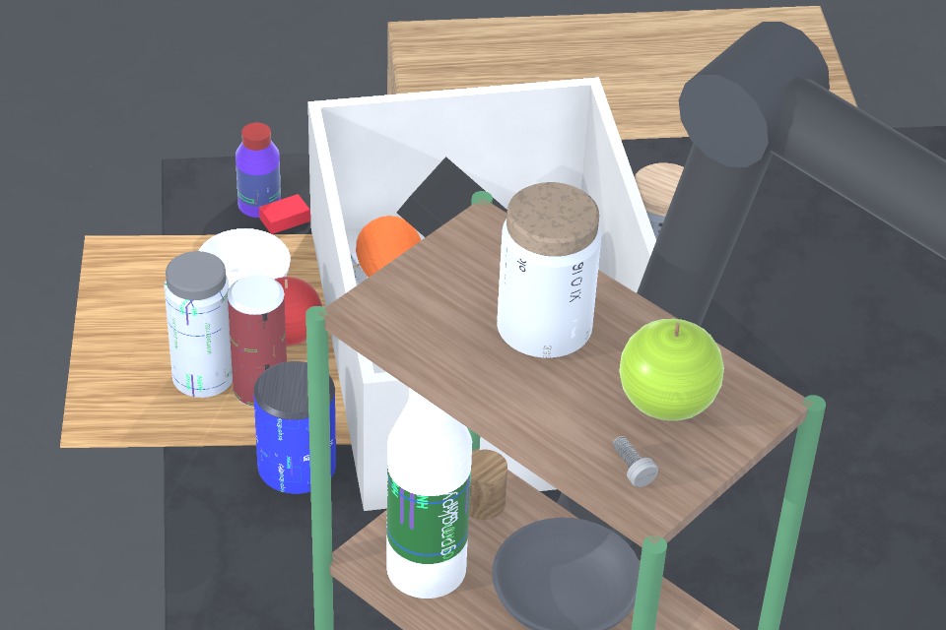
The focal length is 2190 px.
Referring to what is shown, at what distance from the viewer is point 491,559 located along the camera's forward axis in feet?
5.44

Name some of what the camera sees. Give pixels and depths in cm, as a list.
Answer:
- bottle [428,500]: 155.2 cm
- bowl [566,576]: 164.3 cm

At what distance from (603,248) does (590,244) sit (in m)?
0.86

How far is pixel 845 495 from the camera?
207.5 centimetres

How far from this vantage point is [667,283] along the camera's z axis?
5.183 ft

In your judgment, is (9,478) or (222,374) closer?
(222,374)

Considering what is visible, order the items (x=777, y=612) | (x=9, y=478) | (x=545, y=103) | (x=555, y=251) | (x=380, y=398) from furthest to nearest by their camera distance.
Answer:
(x=9, y=478) > (x=545, y=103) > (x=380, y=398) > (x=777, y=612) > (x=555, y=251)

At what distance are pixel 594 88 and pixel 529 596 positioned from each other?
75.5cm

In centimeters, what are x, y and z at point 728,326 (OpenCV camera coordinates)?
(26.1, 1.2, 223.6)

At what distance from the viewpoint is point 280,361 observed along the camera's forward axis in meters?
2.10

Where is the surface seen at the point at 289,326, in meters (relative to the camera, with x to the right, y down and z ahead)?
(-0.180, 0.011, 2.151)

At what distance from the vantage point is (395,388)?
6.348 feet

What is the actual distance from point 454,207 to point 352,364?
0.729 ft

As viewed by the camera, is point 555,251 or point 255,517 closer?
point 555,251

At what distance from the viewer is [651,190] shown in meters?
2.17

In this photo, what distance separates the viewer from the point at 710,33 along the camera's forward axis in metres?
3.81

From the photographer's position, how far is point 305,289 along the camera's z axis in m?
2.17

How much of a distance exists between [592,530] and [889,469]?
0.55 meters
